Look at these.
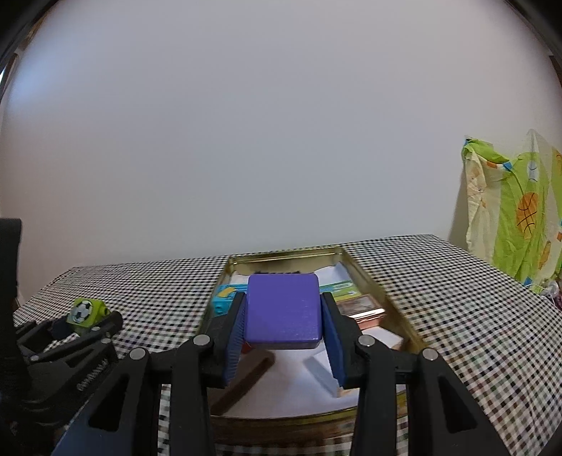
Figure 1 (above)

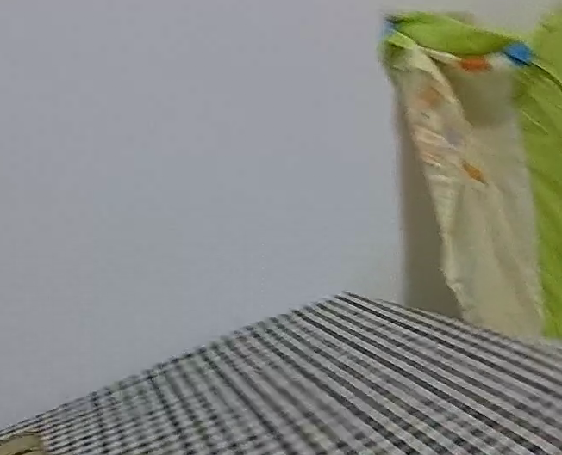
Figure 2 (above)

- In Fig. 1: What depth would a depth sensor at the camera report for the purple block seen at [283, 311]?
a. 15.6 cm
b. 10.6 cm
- b
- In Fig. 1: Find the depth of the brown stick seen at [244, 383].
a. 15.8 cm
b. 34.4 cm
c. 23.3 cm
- a
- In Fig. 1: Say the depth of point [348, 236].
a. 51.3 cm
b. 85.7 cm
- a
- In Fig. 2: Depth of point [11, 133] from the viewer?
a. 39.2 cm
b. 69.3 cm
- a
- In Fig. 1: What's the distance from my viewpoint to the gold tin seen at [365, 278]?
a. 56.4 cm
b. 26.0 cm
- b
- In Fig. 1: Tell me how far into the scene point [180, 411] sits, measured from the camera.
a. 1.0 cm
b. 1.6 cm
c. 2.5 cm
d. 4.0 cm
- d
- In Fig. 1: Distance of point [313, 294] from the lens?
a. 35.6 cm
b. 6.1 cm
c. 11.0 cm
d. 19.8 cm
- c
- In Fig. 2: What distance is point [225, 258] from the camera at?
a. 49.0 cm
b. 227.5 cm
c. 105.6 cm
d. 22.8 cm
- a
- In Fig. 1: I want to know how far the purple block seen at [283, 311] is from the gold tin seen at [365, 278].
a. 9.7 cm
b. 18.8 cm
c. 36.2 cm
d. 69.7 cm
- b
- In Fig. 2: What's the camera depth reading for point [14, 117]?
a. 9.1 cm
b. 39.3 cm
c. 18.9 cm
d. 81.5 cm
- b
